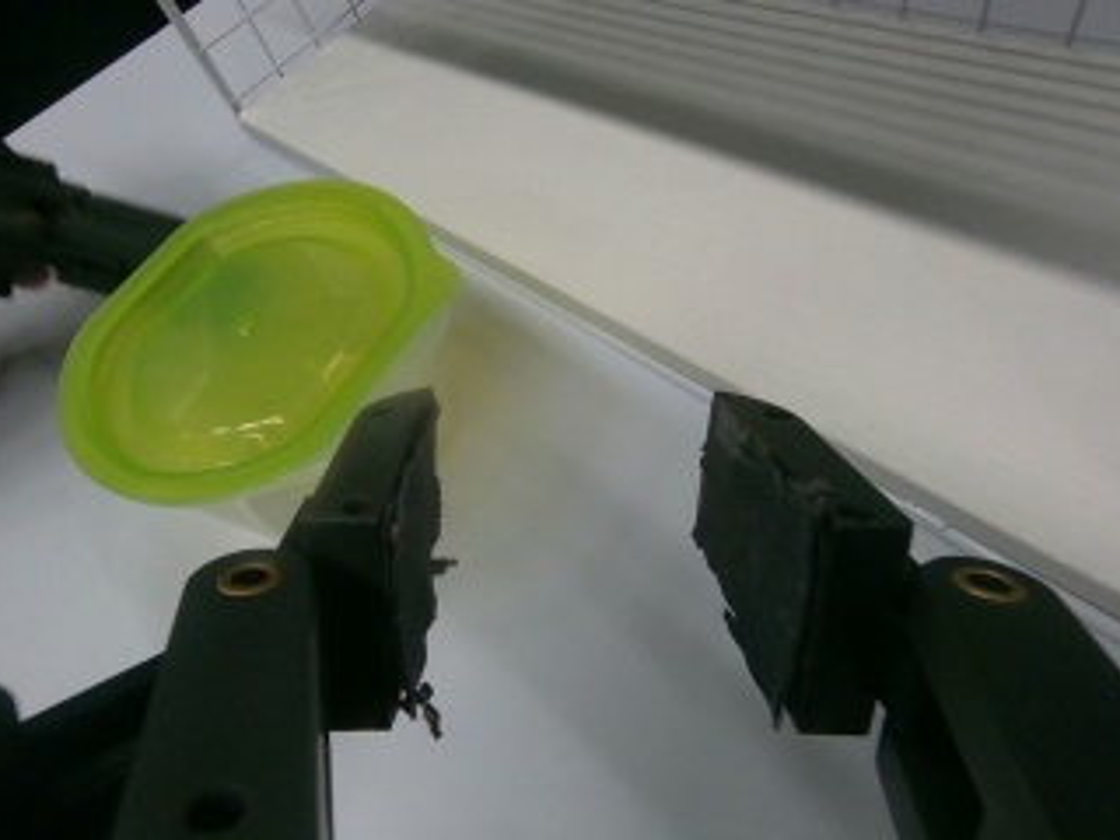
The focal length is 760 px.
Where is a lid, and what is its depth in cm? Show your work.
Pixel: (232, 358)
Edges: (105, 485), (390, 201)
Span in pixels = √((390 − 105)² + (485 − 201)²) = 402 px
True span ≈ 10.2 cm
Depth = focal length × true span / span in pixels = 760 × 10.2 / 402 = 19.3 cm
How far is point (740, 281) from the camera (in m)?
0.217
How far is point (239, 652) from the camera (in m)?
0.062
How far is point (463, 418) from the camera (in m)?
0.236
